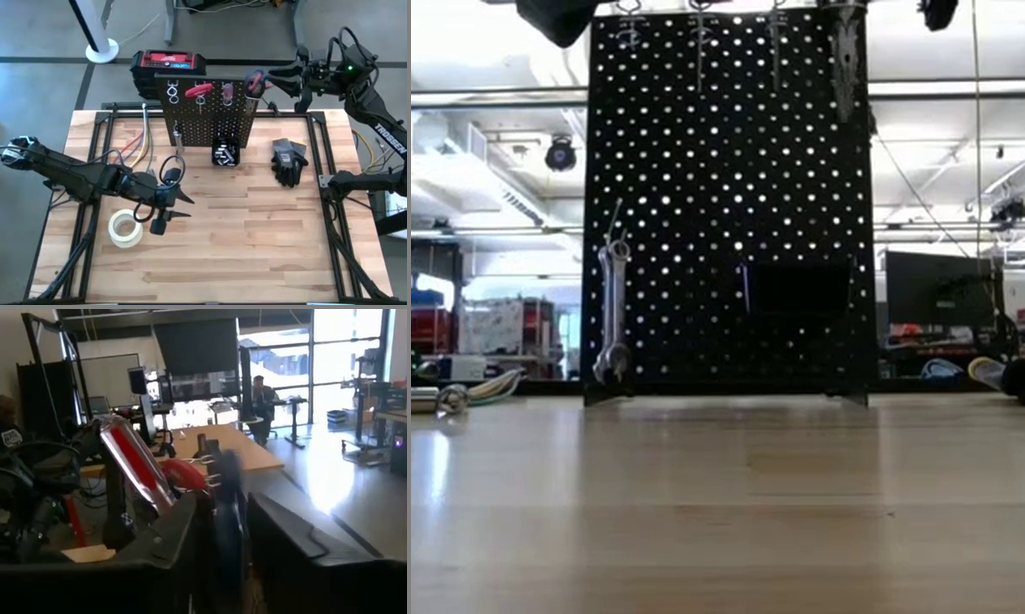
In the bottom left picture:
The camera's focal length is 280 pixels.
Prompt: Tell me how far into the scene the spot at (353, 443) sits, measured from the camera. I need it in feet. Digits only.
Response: 12.5

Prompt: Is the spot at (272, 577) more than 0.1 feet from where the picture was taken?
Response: yep

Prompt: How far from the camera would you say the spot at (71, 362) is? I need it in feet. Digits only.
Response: 8.9

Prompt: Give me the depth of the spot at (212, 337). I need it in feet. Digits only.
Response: 14.7

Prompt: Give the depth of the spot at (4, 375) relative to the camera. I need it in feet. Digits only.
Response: 12.5

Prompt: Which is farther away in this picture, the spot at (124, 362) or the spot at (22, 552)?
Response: spot at (124, 362)

